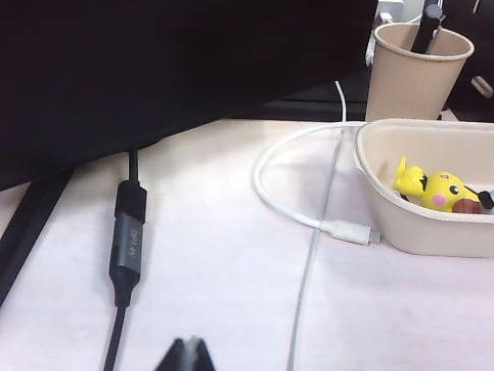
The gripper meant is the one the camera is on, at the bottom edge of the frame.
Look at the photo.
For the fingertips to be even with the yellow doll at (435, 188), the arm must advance 21 centimetres.
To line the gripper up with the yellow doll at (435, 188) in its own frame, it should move 14 centimetres right and 9 centimetres down.
